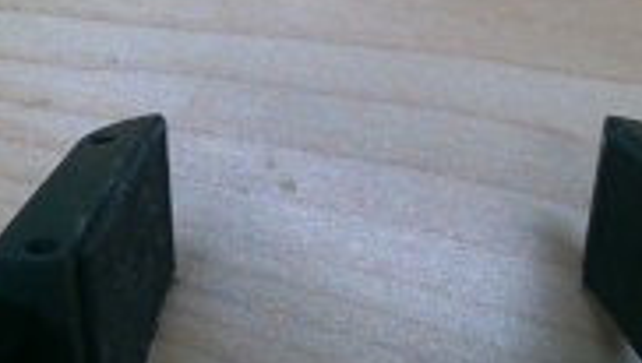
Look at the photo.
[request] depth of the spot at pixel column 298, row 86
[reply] roughly 4.9 in
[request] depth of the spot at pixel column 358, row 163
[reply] roughly 4.6 in
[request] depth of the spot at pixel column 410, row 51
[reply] roughly 5.0 in
